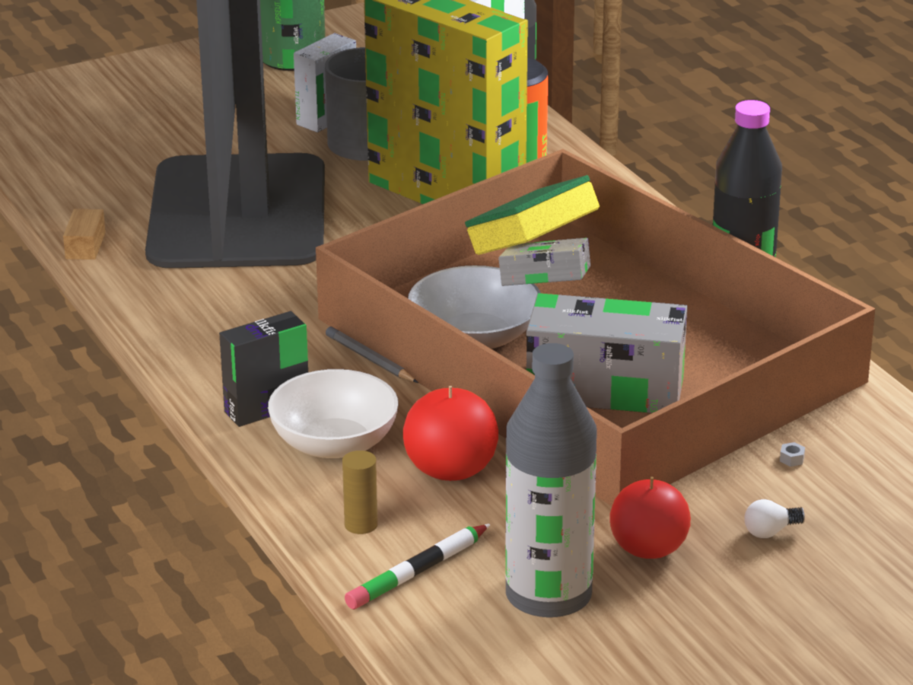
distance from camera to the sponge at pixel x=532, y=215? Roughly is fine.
approx. 2.3 metres
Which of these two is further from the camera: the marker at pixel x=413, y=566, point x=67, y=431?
point x=67, y=431
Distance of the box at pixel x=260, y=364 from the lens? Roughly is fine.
approx. 2.1 metres
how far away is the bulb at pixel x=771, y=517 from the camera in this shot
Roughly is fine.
approx. 2.0 metres
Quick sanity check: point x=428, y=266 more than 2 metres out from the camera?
yep
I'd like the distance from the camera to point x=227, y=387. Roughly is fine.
approx. 2.1 metres
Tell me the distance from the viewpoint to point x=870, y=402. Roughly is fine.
approx. 2.2 metres
